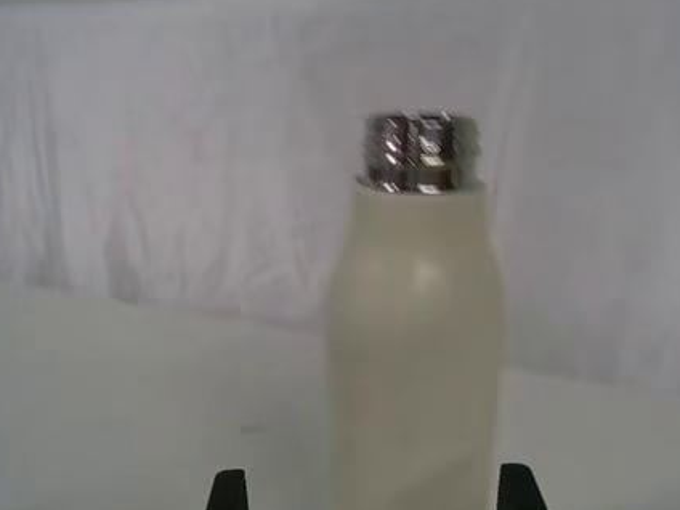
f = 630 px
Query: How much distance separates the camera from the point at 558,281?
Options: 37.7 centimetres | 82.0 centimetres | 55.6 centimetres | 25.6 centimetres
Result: 55.6 centimetres
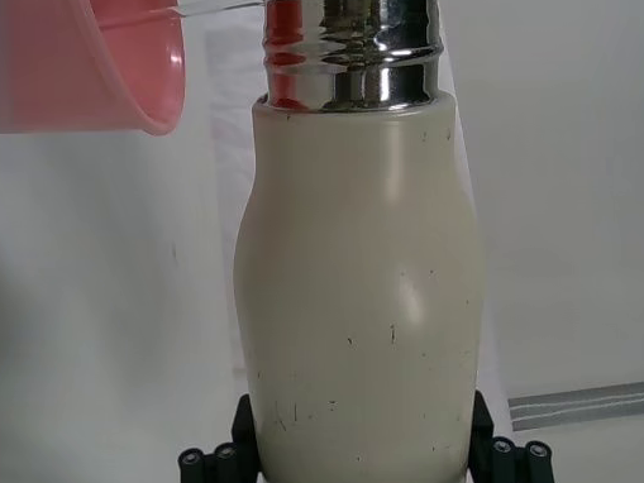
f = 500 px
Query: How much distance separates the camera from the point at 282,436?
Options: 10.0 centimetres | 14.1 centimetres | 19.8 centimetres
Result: 14.1 centimetres
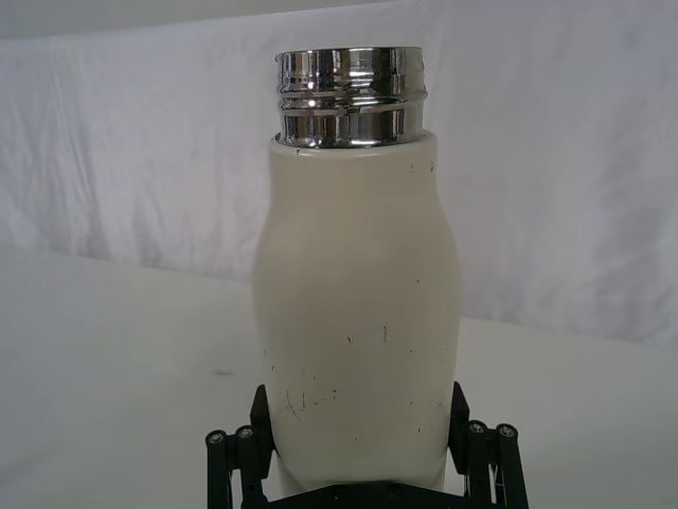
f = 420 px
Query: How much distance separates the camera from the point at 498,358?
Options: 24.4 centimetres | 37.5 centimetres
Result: 37.5 centimetres
